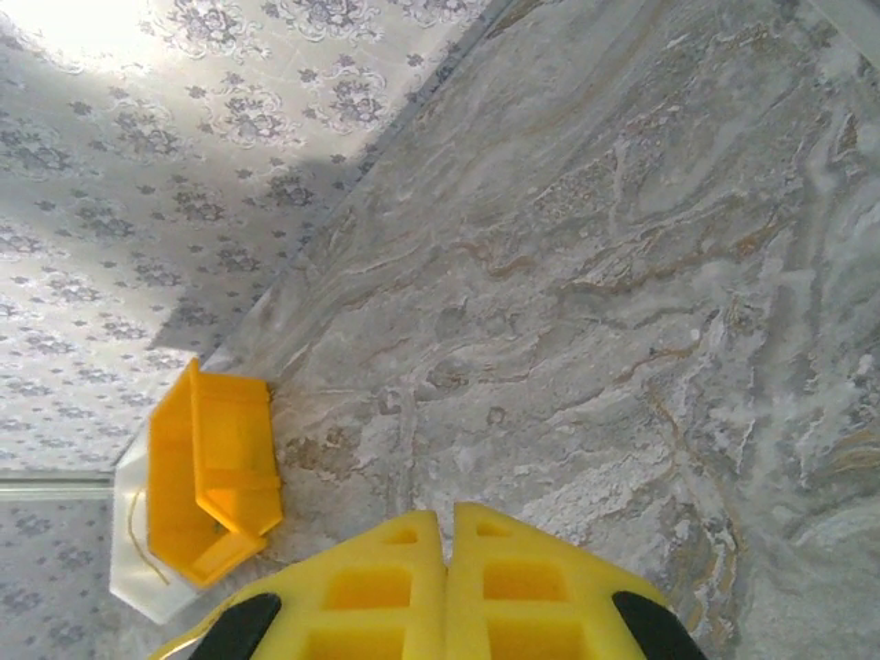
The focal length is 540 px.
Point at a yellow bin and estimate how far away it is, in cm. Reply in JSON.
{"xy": [212, 480], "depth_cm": 44.3}
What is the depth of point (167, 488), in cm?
52.5
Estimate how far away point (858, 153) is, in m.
0.209
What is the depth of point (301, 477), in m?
0.470
